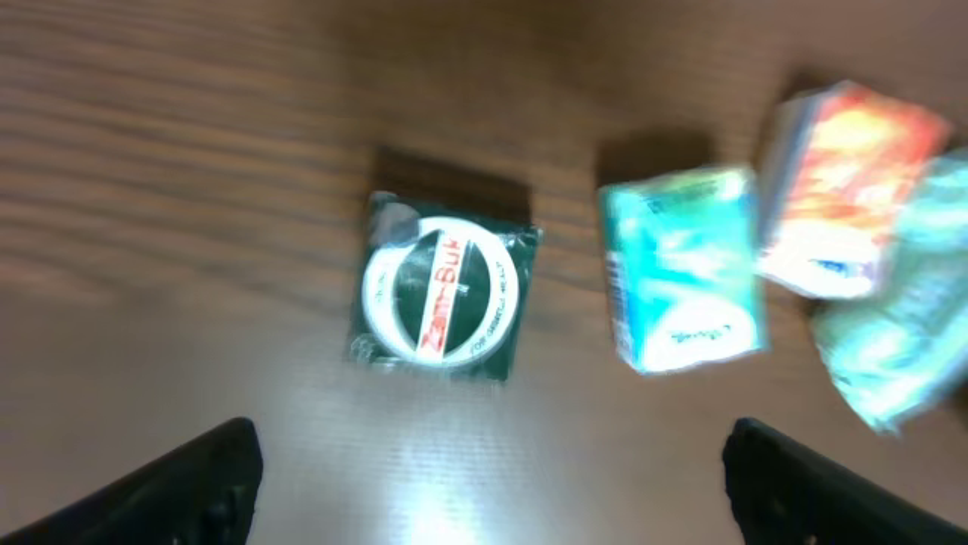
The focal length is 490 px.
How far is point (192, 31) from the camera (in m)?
0.18
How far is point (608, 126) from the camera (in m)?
0.20
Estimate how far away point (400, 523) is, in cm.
22.0
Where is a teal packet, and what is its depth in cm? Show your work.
Pixel: (676, 218)
Edge pixels: (673, 174), (694, 364)
Span in the image = sqrt((694 - 673)^2 + (364 - 174)^2) = 191 px
Actual span ≈ 7.4 cm
Depth = focal length * actual span / span in the image = 490 * 7.4 / 191 = 19.0 cm
